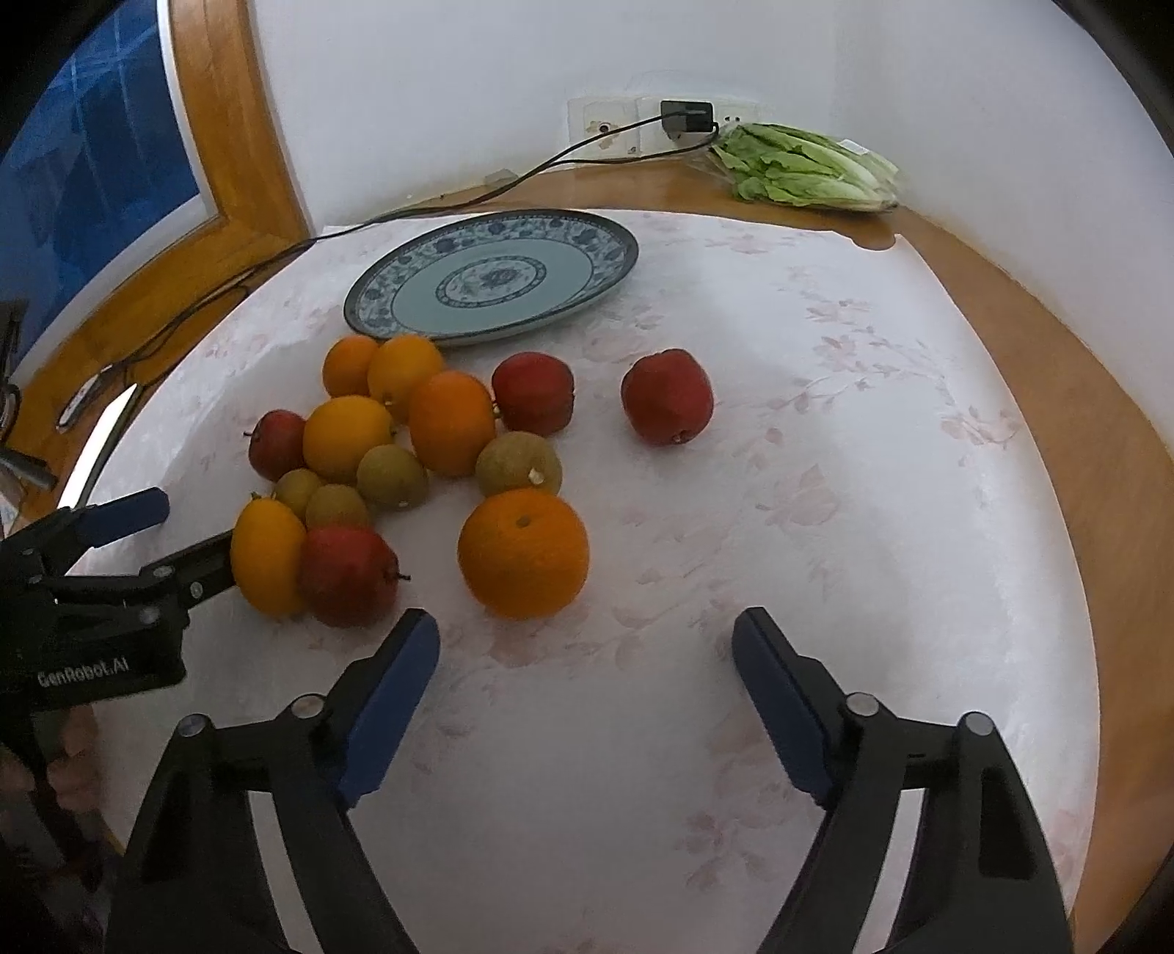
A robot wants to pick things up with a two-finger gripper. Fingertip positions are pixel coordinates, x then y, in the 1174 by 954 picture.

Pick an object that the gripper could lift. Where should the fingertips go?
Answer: [[601, 429], [726, 411]]

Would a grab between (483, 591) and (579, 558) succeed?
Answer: No

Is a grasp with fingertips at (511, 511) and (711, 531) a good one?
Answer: No

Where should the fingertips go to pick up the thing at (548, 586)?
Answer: [[440, 611], [621, 537]]

